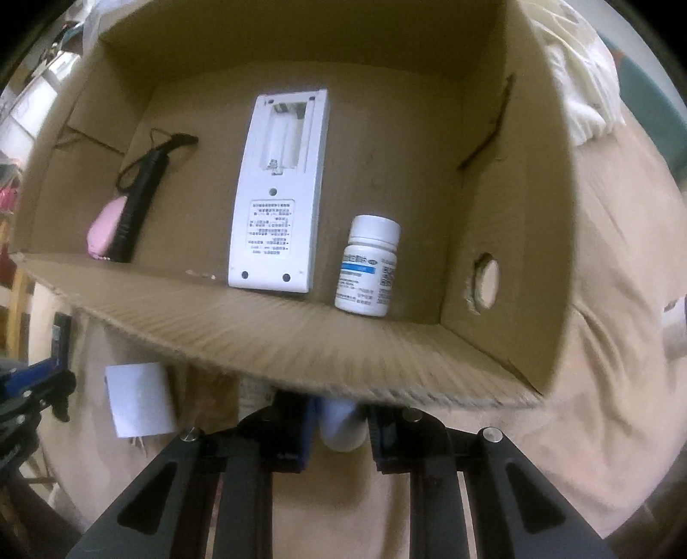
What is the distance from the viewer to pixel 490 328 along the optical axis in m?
0.09

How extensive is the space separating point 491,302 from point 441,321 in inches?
1.83

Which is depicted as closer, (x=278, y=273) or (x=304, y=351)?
(x=304, y=351)

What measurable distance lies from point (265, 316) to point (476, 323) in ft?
0.27

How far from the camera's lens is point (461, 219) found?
4.97 inches

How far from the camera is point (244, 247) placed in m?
0.13

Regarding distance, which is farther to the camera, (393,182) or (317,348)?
(393,182)

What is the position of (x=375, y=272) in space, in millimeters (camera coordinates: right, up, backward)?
(15, 12, -120)

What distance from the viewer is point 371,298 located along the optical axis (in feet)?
0.40

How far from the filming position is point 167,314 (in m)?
0.07

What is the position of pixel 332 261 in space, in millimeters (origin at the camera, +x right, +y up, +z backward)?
(-5, 19, -139)

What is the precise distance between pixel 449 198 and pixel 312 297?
3.75 inches

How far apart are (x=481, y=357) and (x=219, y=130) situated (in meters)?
0.20

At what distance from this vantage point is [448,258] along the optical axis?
135mm

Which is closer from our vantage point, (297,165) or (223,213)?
(297,165)

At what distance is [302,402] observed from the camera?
0.284 ft

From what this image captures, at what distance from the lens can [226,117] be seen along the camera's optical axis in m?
0.14

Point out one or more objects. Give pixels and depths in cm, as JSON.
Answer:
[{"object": "black flashlight", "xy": [139, 198], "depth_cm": 13.7}, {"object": "white pill bottle", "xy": [368, 267], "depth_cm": 12.0}, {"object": "cardboard box", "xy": [300, 339], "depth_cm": 7.1}, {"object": "small white container", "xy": [342, 427], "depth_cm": 9.7}, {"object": "white remote control", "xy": [278, 194], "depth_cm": 12.4}]
